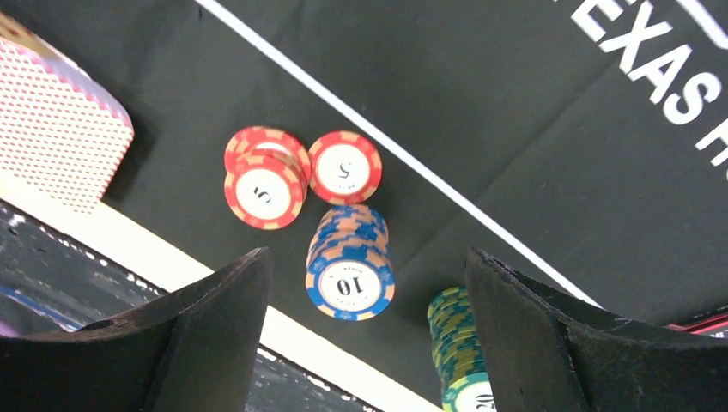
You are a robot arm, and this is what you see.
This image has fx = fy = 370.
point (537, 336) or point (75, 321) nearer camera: Point (537, 336)
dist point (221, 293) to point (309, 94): 114 mm
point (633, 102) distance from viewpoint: 173 mm
